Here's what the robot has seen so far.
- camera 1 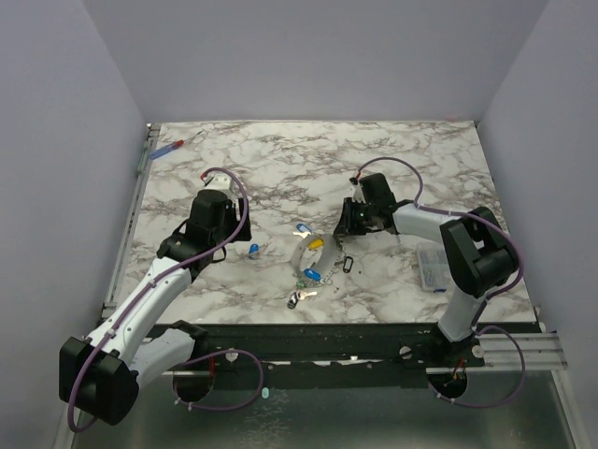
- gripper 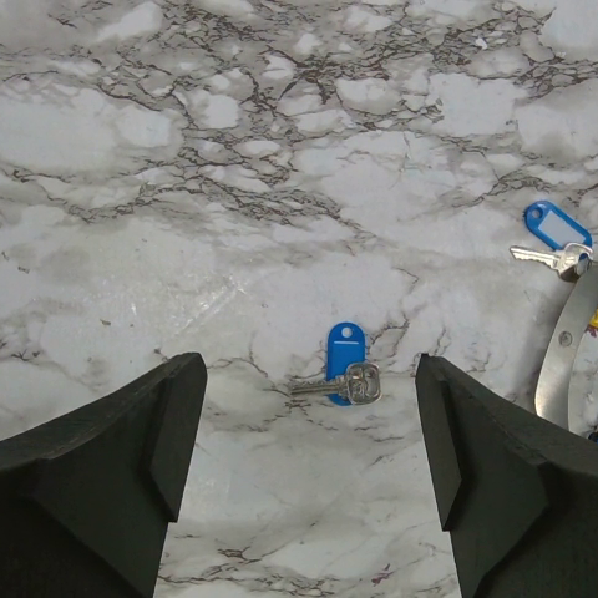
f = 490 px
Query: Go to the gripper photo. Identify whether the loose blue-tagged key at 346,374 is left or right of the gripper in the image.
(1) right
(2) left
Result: (1)
